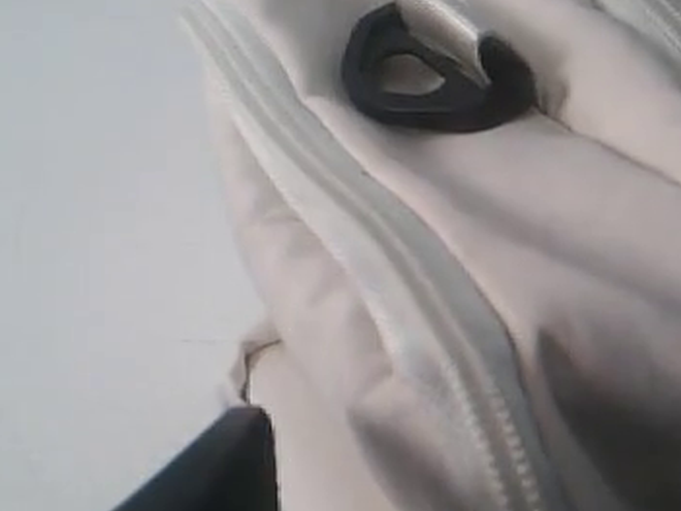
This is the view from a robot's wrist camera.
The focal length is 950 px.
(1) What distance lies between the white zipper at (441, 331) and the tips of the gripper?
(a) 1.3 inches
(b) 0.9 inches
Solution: (b) 0.9 inches
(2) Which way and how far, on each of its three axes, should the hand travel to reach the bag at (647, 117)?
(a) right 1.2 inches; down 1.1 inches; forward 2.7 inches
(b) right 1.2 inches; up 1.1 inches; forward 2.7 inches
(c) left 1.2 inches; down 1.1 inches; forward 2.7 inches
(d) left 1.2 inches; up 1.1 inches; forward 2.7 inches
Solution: (b) right 1.2 inches; up 1.1 inches; forward 2.7 inches
